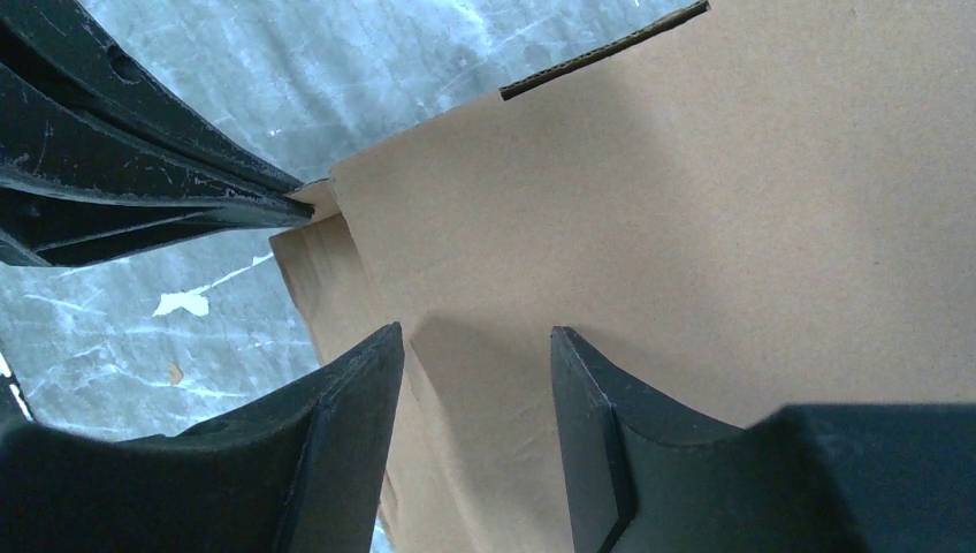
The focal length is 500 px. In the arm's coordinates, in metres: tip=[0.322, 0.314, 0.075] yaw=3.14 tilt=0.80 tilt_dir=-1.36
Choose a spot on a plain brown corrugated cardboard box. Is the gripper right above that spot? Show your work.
Plain brown corrugated cardboard box: pixel (706, 204)
Spot straight below the gripper: (480, 334)
Error right in the picture ≈ 0.064 m
Error up in the picture ≈ 0.039 m
Picture right, in the arm's axes = (cos(yaw), sin(yaw)) = (cos(3.14), sin(3.14)) = (-1.000, 0.002)
Picture up, in the arm's axes = (-sin(yaw), cos(yaw)) = (-0.002, -1.000)
Move = error right × picture right + error up × picture up = 0.064 × (-1.000, 0.002) + 0.039 × (-0.002, -1.000) = (-0.064, -0.039) m
Goal = tip + move = (0.322, 0.314) + (-0.064, -0.039) = (0.258, 0.275) m
Distance to move = √((-0.064)² + (-0.039)²) = 0.075 m
Lined up (within 0.02 m)? 0.075 ≥ 0.02, so no
